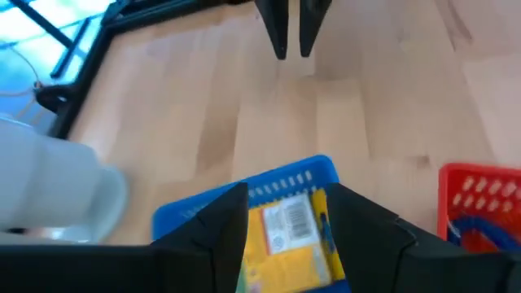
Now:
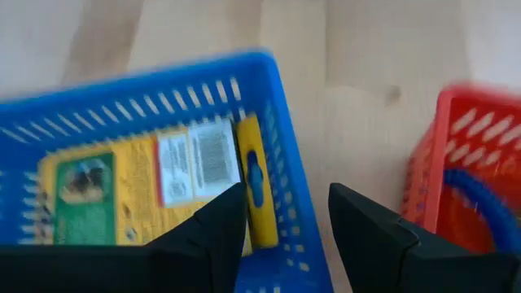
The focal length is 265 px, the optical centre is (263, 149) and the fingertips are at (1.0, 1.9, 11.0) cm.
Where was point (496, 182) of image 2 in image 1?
[501, 220]
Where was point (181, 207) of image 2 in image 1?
[281, 254]
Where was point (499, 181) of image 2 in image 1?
[504, 219]
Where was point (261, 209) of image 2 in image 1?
[333, 253]
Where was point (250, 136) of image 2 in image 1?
[320, 203]
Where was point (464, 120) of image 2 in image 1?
[467, 182]
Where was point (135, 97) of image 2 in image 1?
[249, 188]
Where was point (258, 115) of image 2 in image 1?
[323, 190]
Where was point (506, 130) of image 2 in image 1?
[501, 188]
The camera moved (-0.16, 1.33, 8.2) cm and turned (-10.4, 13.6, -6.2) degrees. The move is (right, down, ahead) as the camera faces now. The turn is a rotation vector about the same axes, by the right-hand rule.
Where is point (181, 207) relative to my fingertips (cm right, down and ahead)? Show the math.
Match in image 1: (281, 254)
Lens distortion: small
Without the rotation = (281, 254) rotated by (10.4, -13.6, 6.2) degrees = (210, 201)
Shift in x = 210 − 181 = 29 px
Pixels from centre = 210 − 263 = -53 px
Depth = (focal length × move right − pixels from centre × move ahead) / shift = (265 × (-0.16) − (-53) × 8.2) / 29 = (-42.4 − (-434.6)) / 29 = 392.2 / 29 = 13.5 cm
Right of the camera = (x − centre x) × depth / focal length = (181 − 263) × 13.5 / 265 = -4.2 cm
Down from the camera = (y − centre y) × depth / focal length = (207 − 149) × 13.5 / 265 = 3.0 cm
Offset = (right, down, depth) − fingertips = (-4.2, 3.0, 13.5) − (1.0, 1.9, 11.0) = (-5.2, 1.1, 2.5) cm
Would closing now pinch that exact spot? no
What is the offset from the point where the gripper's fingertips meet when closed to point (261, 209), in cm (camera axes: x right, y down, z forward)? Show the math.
Match in image 1: (333, 253)
Lens distortion: small
Without the rotation = (333, 253) rotated by (10.4, -13.6, 6.2) degrees = (258, 202)
Shift in y = 202 − 209 = -7 px, too small to triangulate
Depth by eye ≈ 12.8 cm
Right of the camera = (x − centre x) × depth / focal length = (261 − 263) × 12.8 / 265 = -0.1 cm
Down from the camera = (y − centre y) × depth / focal length = (209 − 149) × 12.8 / 265 = 2.9 cm
Offset = (right, down, depth) − fingertips = (-0.1, 2.9, 12.8) − (1.0, 1.9, 11.0) = (-1.1, 1.0, 1.8) cm
Would closing now pinch that exact spot? maybe
